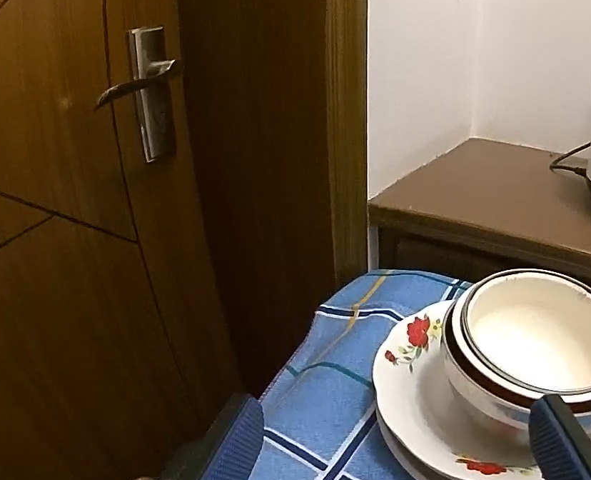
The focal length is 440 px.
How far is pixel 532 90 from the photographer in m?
0.674

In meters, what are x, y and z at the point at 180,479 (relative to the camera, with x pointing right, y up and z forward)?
(-0.026, -0.048, 0.079)

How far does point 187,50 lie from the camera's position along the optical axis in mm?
487

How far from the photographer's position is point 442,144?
663 mm

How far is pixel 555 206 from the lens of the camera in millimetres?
471

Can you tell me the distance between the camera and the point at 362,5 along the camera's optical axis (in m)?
0.387

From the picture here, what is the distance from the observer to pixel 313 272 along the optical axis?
1.627ft

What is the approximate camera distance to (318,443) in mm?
270

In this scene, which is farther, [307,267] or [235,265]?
[235,265]

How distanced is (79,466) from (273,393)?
0.320 metres

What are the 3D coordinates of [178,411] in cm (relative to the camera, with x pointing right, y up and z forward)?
(-18.4, -24.5, 60.3)

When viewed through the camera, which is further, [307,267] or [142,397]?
[142,397]

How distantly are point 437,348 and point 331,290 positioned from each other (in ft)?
0.639

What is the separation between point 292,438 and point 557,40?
74.1cm

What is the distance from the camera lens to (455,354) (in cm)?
22.4

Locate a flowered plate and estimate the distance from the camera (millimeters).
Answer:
(425, 413), 259 millimeters

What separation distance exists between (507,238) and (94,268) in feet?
1.487

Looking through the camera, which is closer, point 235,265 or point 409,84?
point 409,84
